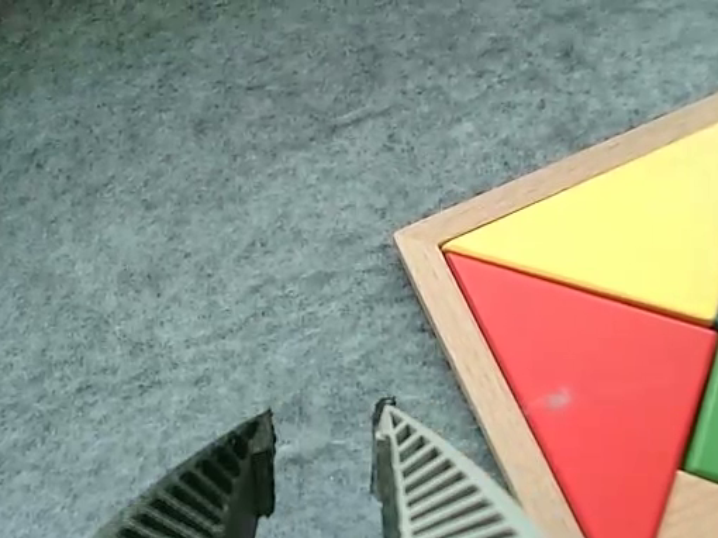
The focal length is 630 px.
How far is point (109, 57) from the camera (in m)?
0.26
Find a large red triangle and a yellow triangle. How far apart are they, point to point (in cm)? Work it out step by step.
Large red triangle: pixel (606, 373), depth ≈ 15.4 cm
Yellow triangle: pixel (645, 233), depth ≈ 16.4 cm
Difference across the image ≈ 3.9 cm
Depth difference = 16.4 - 15.4 = 1.0 cm
Total distance = √(difference across the image² + depth difference²) = √(3.9² + 1.0²) = 4.0 cm
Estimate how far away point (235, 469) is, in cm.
11.0
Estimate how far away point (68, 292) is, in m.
0.22
